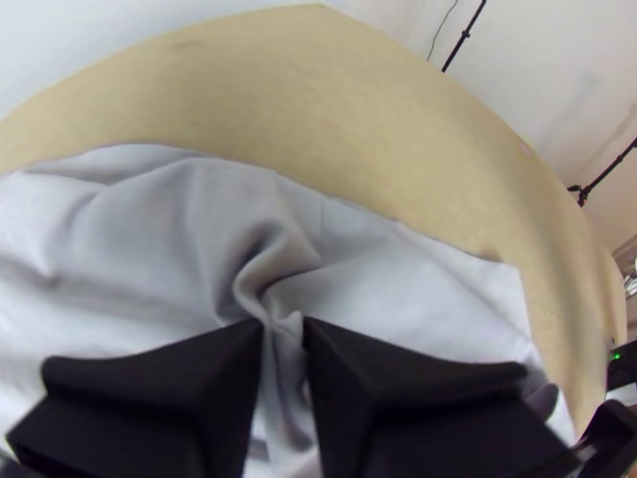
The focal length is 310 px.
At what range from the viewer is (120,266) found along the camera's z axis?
0.392 feet

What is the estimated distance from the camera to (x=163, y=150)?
15.9 cm

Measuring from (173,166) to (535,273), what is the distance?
30.0cm

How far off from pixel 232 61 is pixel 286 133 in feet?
0.345

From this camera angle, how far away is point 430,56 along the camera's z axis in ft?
3.604

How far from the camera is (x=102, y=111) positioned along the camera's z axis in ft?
0.541

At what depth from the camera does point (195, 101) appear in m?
0.194

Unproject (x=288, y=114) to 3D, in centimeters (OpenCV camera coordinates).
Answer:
(-2.1, -9.3, 21.5)

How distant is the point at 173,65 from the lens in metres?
0.210

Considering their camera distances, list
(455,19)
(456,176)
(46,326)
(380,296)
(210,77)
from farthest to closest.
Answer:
1. (455,19)
2. (456,176)
3. (210,77)
4. (380,296)
5. (46,326)

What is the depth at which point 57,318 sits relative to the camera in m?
0.099

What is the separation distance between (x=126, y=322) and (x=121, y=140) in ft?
0.392

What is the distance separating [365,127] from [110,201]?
0.637ft

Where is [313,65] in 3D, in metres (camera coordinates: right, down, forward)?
(-0.001, -0.170, 0.267)

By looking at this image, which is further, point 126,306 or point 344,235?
point 344,235

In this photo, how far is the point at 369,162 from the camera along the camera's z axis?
0.709 ft

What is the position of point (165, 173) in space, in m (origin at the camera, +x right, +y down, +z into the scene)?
(-0.079, -0.035, 0.142)

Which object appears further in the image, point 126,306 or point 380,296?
point 380,296

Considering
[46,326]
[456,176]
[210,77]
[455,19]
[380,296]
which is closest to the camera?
[46,326]

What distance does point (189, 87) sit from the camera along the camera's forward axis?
0.201m

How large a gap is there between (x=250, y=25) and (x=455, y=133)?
0.259m

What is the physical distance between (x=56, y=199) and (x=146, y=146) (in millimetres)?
64

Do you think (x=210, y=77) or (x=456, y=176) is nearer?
(x=210, y=77)
